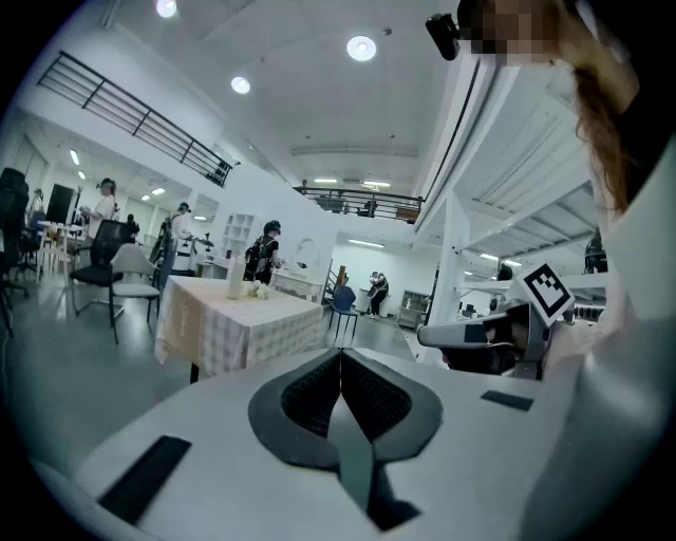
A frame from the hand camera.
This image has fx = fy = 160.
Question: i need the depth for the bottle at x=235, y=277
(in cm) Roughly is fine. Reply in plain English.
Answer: Measured from the camera, the bottle at x=235, y=277 is 70 cm away.

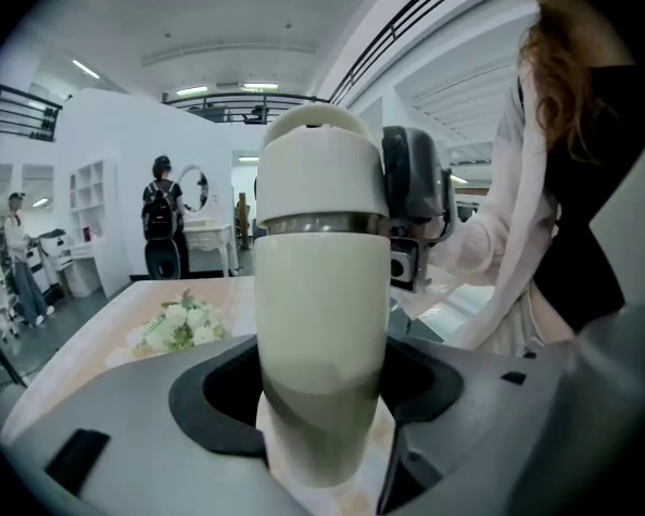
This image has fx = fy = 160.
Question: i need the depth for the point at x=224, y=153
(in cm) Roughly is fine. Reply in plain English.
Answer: Measured from the camera, the point at x=224, y=153 is 182 cm away.

